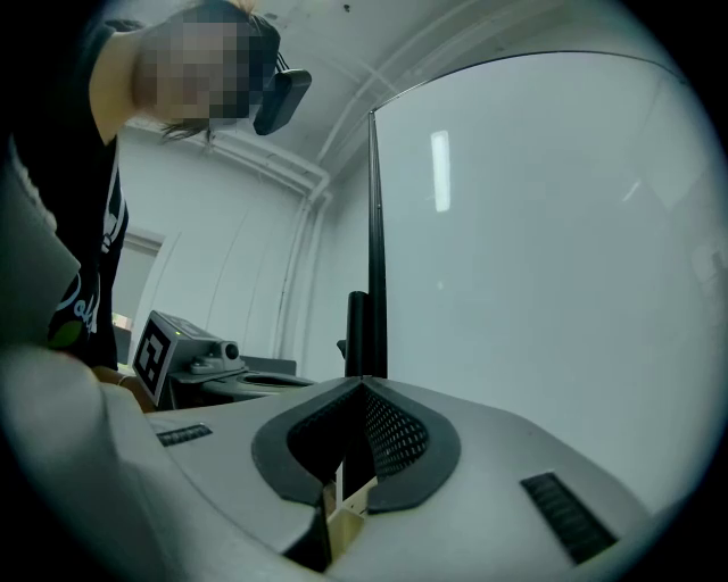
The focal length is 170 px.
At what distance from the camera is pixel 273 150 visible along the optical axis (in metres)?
1.188

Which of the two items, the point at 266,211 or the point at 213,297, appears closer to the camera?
the point at 213,297

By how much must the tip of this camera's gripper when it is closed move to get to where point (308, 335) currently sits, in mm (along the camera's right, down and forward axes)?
(-480, 343, 1307)

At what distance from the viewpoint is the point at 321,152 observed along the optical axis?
1.409 meters

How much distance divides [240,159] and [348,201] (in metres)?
1.201

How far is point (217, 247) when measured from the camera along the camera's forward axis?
1.108 meters

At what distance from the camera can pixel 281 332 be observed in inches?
49.73

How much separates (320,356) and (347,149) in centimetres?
217.4

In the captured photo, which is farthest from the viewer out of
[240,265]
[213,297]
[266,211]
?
[266,211]

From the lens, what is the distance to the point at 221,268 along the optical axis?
1103 millimetres

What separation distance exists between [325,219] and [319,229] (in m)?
0.206

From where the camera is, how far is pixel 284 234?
1.507 m

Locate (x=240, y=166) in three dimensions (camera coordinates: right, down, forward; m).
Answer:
(-1.293, -1.283, 1.317)

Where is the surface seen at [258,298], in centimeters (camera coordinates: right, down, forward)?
(-85.3, 6.7, 124.7)

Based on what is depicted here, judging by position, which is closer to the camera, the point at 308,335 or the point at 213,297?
the point at 213,297

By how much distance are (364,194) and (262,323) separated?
4.874ft

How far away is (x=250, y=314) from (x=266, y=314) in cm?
12.4

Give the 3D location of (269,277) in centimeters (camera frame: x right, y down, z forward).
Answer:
(-81.1, -10.2, 133.5)

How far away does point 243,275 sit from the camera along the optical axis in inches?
47.63

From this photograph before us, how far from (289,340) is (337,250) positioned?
0.980 metres

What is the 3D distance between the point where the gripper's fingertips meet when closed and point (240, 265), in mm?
1508

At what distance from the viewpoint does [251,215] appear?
1338 millimetres

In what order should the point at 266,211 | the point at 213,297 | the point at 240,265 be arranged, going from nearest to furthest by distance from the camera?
the point at 213,297, the point at 240,265, the point at 266,211

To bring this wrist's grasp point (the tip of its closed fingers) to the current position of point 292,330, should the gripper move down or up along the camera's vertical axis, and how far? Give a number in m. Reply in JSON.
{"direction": "down", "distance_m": 0.283}

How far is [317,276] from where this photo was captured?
63.40 inches

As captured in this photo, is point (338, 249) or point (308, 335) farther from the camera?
point (338, 249)
